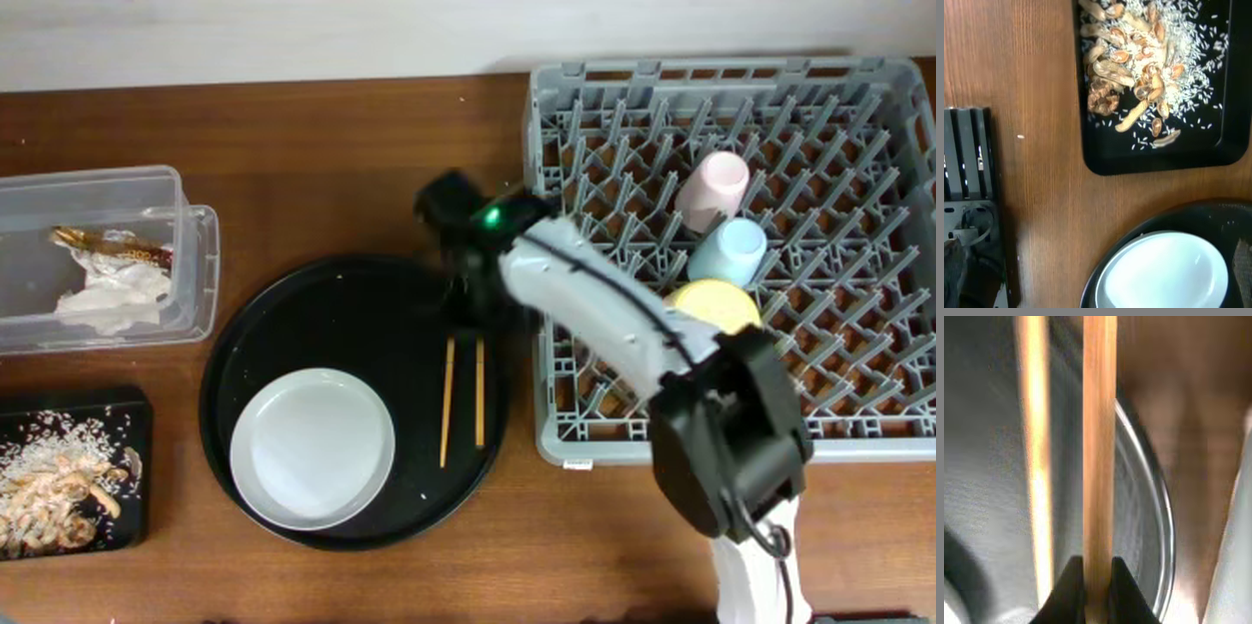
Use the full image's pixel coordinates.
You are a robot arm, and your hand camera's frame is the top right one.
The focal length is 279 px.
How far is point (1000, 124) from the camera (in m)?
0.31
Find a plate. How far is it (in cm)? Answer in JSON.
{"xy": [1166, 273], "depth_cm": 39.1}
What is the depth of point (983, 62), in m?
0.29
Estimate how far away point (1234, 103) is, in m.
0.32
